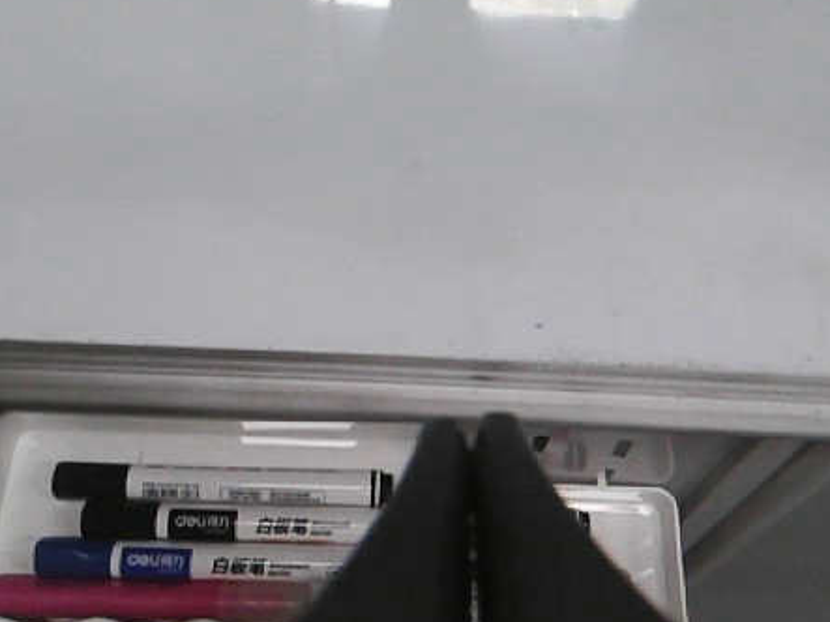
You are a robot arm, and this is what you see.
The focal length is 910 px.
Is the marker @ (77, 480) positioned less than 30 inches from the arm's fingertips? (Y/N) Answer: Y
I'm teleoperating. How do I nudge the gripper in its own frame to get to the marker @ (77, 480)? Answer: 6.5 inches to the left; 6.5 inches down; 9.4 inches forward
